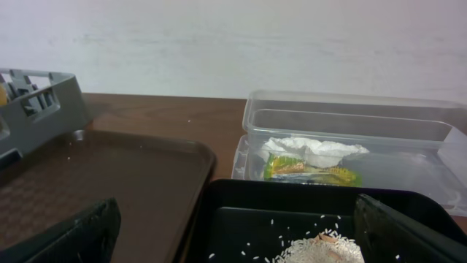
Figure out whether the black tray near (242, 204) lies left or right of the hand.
right
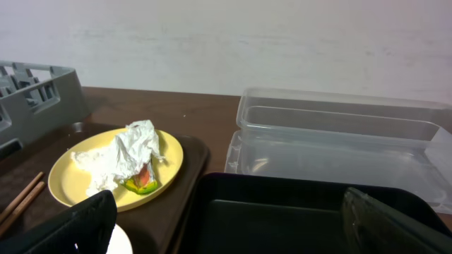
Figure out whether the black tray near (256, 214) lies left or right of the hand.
right
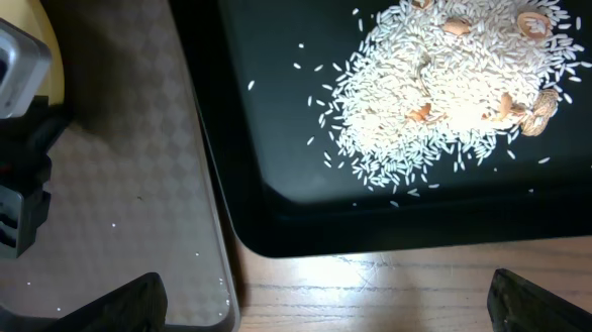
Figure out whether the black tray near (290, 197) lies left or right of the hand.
left
